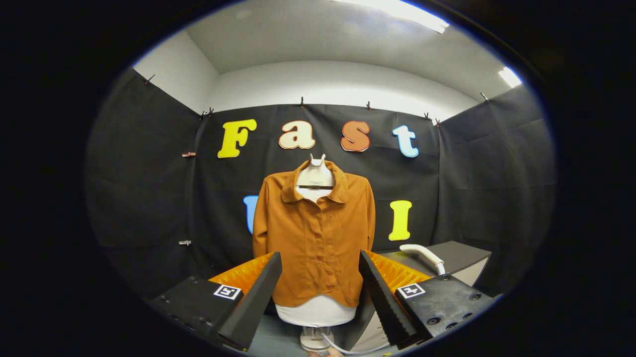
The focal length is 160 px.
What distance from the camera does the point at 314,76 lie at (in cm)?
115.0

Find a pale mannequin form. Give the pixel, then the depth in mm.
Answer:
[314,174], 575 mm

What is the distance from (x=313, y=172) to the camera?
57.9 centimetres

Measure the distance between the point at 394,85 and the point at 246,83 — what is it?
1440 millimetres

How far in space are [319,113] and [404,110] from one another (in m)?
0.750

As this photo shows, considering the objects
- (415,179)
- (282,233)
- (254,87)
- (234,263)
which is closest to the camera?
(282,233)

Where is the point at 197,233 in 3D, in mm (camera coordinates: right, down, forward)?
(-821, 364, 800)

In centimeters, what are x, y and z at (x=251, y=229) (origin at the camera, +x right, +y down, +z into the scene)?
(-41.0, 29.6, 86.3)

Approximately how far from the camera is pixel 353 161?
1001 mm

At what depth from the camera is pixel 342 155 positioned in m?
0.999

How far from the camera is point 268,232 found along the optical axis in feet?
1.650

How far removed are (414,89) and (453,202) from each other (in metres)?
1.335

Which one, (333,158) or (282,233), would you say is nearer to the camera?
(282,233)

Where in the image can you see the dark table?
[462, 255]

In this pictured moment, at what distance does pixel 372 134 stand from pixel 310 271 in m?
0.993

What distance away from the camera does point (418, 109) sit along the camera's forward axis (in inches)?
45.04

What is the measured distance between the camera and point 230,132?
3.057ft

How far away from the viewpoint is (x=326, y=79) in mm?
1151

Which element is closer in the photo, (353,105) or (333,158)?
(333,158)
